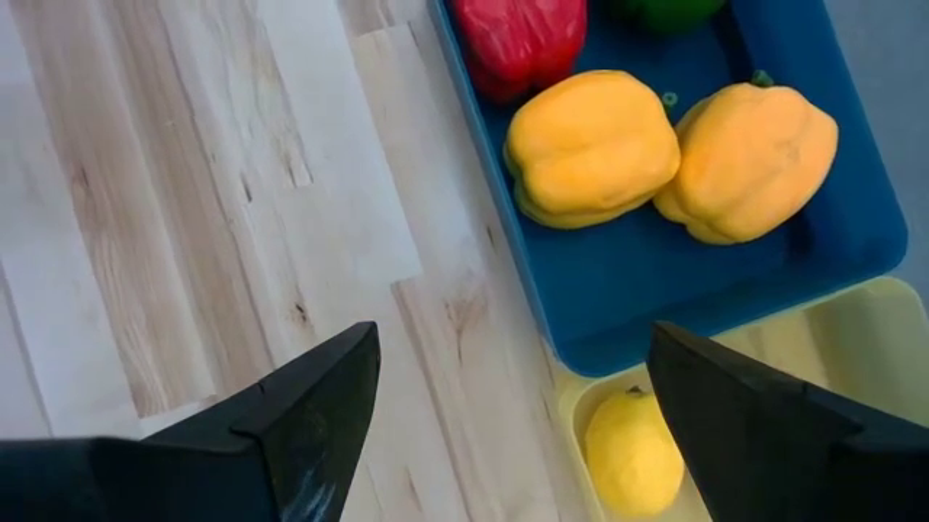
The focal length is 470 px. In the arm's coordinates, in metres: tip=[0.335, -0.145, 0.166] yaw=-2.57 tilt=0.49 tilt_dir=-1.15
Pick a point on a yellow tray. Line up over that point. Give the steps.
Yellow tray: at (857, 341)
Spot straight below the gripper: (466, 333)
Gap right in the image ~ 0.223 m
Gap up in the image ~ -0.003 m
Image right, in the arm's axes = (cos(yaw), sin(yaw)) = (cos(-2.57), sin(-2.57)) = (-0.841, -0.541)
Image up, in the arm's axes = (-sin(yaw), cos(yaw)) = (0.541, -0.841)
Move = gap right * image right + gap up * image up = 0.223 * (-0.841, -0.541) + (-0.003) * (0.541, -0.841) = (-0.189, -0.118) m
Target = tip + move = (0.335, -0.145) + (-0.189, -0.118) = (0.146, -0.263) m
Length of the move = sqrt((-0.189)**2 + (-0.118)**2) = 0.223 m
Lined up before moving (within 0.02 m)? 0.223 >= 0.02, so no
